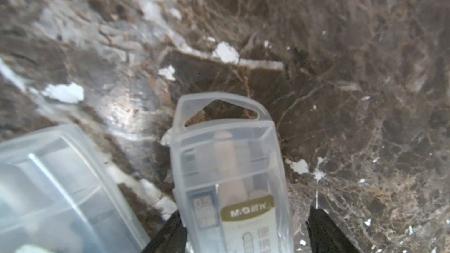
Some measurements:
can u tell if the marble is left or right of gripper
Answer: Hmm, right.
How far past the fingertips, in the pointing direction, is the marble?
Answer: 2.7 cm from the fingertips.
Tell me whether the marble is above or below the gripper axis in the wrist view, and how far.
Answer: 7.8 cm up relative to the gripper axis.
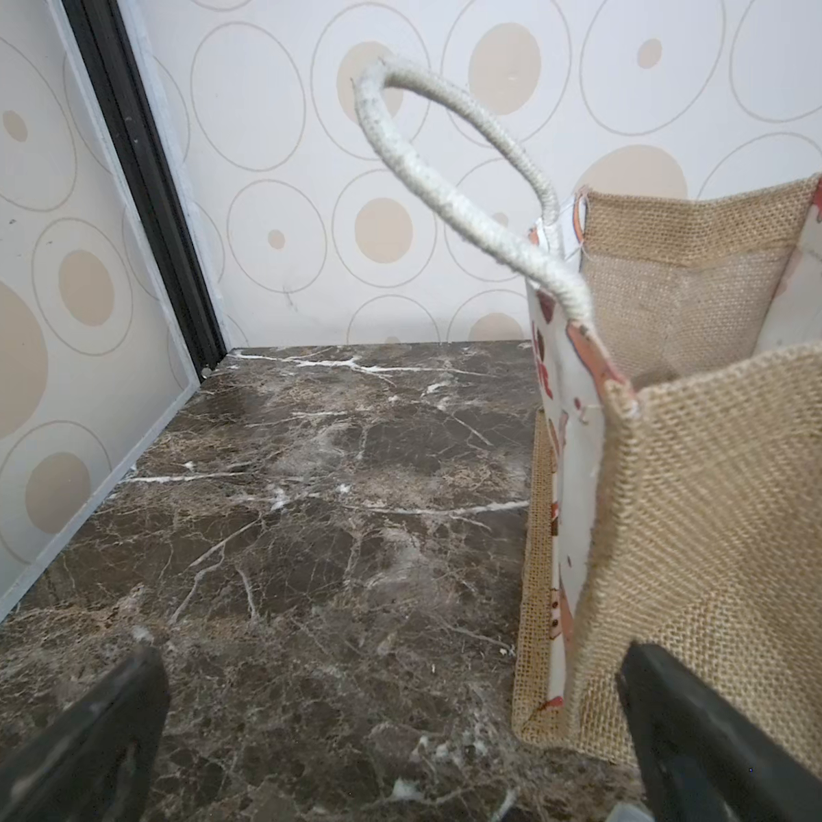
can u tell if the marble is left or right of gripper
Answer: Hmm, left.
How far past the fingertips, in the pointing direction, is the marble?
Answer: 14.9 cm from the fingertips.
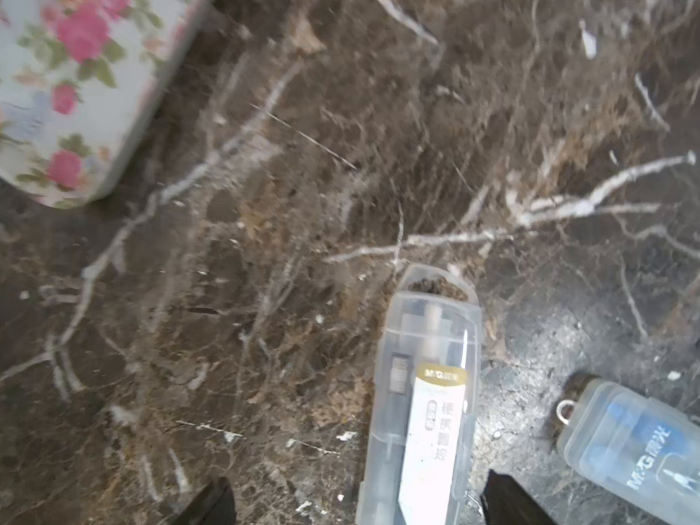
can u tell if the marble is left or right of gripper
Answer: Hmm, left.
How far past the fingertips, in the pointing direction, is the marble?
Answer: 8.4 cm from the fingertips.
